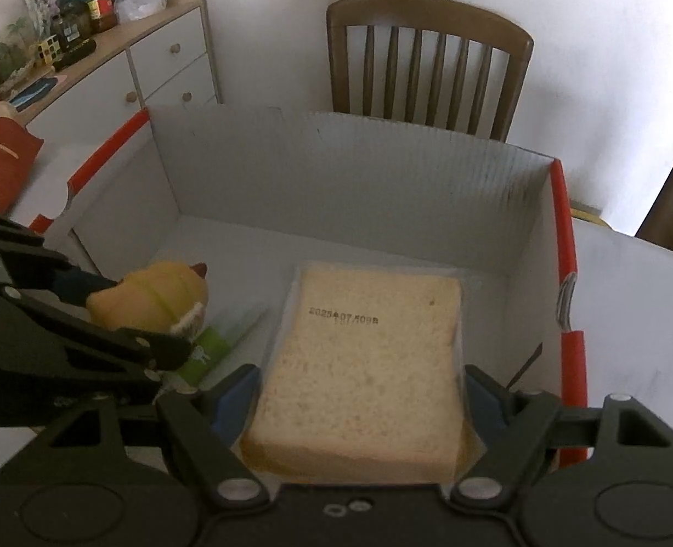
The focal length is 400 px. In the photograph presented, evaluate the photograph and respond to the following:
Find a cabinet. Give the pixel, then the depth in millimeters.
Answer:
[150,60], 731 millimeters

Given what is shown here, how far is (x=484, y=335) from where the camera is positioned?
25.0 cm

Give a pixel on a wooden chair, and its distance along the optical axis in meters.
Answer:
(430, 12), 0.726 meters

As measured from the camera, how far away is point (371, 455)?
4.50 inches

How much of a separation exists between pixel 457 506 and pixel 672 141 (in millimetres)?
1157

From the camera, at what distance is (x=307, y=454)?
4.59 inches

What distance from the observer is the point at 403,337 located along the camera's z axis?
0.15 m

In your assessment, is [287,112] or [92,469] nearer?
[92,469]

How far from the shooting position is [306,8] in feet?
2.68

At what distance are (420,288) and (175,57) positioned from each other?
92.1 centimetres

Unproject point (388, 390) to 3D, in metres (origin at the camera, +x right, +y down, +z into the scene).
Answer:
(0.017, 0.039, 0.131)

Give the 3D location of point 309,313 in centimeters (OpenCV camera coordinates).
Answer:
(-1.1, 1.5, 15.7)

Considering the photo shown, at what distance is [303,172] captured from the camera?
0.26 m

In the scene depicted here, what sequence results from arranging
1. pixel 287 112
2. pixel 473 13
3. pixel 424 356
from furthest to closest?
1. pixel 473 13
2. pixel 287 112
3. pixel 424 356

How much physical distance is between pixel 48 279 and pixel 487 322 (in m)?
0.26

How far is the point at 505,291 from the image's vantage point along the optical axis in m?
0.27

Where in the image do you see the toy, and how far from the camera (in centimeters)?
[156, 295], 18.9 centimeters

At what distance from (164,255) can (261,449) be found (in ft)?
0.75

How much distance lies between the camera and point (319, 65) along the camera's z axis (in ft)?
3.04

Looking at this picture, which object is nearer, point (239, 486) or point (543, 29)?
point (239, 486)
